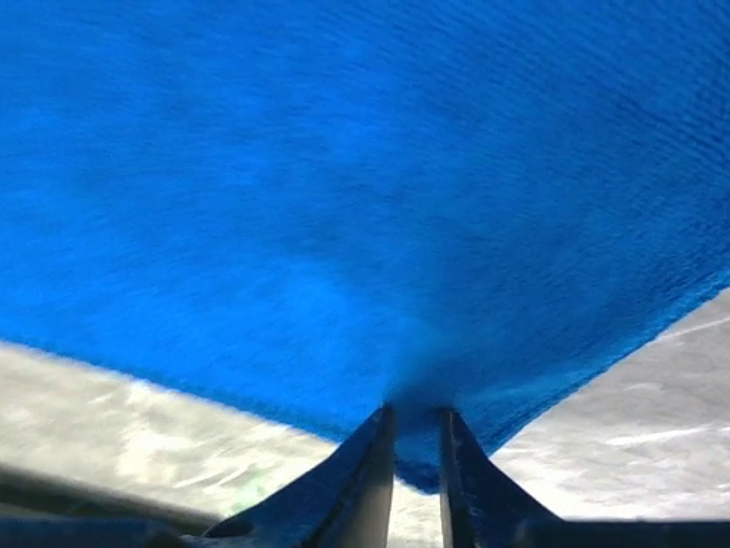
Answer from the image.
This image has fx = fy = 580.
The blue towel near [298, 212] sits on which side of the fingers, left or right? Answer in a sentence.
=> For the blue towel, it's left.
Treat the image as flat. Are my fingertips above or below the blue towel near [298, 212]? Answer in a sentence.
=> In the image, the fingertips are below the blue towel near [298, 212].
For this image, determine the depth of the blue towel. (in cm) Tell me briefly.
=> About 9.9 centimetres from the camera.
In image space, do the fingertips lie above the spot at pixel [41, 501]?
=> Yes.
